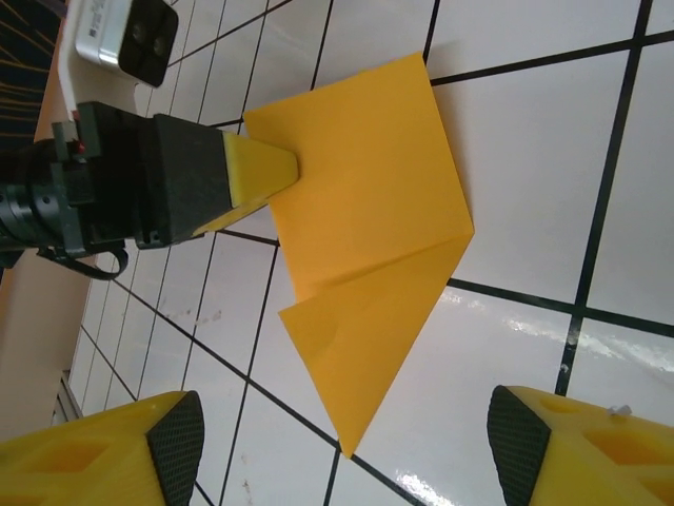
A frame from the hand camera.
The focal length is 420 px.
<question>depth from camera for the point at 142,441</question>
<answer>68 mm</answer>
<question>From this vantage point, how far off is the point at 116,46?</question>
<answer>193 mm</answer>
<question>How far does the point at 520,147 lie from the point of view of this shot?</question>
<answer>177 mm</answer>
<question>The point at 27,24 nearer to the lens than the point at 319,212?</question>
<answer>No</answer>
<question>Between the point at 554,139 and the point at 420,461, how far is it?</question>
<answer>150 mm</answer>
